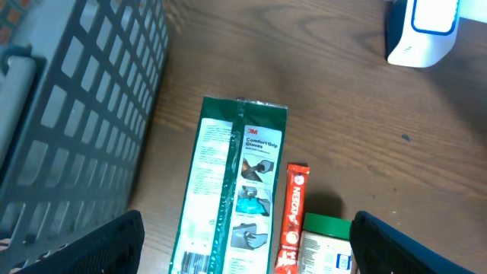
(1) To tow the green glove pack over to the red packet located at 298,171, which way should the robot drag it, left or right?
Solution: right
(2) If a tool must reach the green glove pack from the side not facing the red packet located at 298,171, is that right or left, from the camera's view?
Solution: left
